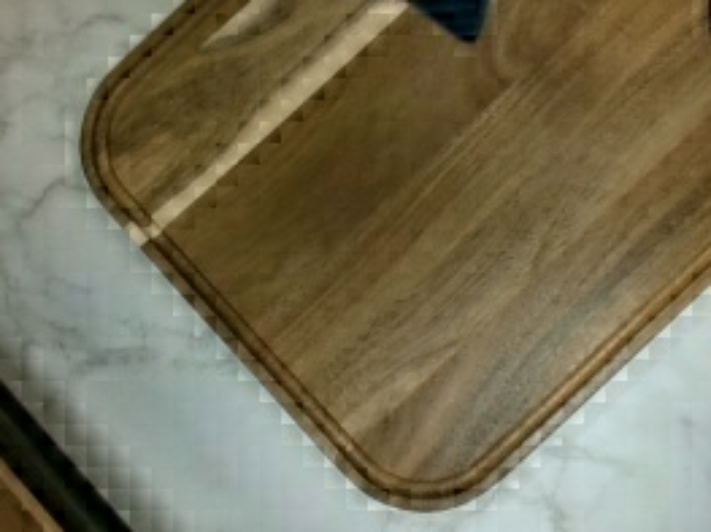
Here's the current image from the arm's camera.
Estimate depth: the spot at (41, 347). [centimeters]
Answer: 49 cm.
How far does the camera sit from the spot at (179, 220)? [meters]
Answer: 0.47 m.
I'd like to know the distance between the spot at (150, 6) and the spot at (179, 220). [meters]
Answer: 0.13 m.
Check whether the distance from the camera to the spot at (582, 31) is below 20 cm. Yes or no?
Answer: No.
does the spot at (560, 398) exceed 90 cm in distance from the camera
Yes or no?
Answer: No.
